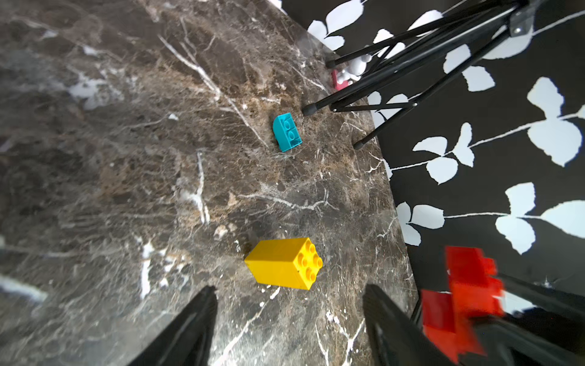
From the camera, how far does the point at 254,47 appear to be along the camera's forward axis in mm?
330

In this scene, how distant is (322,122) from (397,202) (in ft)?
1.577

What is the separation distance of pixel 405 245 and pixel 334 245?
42.1cm

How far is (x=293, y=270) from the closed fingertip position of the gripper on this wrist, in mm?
95

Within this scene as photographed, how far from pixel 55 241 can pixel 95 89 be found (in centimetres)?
11.3

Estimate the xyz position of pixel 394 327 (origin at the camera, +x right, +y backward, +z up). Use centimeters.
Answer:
(3.6, -6.9, -4.7)

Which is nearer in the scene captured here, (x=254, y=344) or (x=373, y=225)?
(x=254, y=344)

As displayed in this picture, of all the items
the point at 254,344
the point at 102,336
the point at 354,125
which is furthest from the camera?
the point at 354,125

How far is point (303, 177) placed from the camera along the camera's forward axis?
34.8cm

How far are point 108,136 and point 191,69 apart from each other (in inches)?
4.58

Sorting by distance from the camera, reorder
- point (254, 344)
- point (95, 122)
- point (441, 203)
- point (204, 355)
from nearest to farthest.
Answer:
point (204, 355) → point (95, 122) → point (254, 344) → point (441, 203)

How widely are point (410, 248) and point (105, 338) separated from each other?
0.810 metres

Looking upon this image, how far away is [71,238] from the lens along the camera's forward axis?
14.1cm

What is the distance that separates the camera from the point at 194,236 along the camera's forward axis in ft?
0.655

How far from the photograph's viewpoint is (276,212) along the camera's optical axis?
0.934 ft

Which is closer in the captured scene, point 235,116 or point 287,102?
point 235,116

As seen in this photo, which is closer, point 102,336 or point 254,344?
point 102,336

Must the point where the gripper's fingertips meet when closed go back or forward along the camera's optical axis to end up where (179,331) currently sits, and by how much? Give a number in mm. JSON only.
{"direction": "back", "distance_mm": 28}

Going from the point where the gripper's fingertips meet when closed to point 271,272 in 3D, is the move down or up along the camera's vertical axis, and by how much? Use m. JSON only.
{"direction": "down", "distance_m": 0.040}

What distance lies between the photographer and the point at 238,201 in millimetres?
245

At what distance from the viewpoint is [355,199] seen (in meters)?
0.472

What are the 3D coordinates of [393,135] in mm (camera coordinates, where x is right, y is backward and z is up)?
(382, -737, 143)

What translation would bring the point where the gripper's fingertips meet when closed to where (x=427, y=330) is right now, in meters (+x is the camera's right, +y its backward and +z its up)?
(0.105, -0.057, -0.056)

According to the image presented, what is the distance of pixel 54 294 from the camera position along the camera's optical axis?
0.429ft

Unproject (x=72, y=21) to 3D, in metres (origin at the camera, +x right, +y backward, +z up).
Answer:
(-0.176, -0.168, 0.120)

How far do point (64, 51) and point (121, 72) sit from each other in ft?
0.115

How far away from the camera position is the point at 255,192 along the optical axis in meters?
0.266
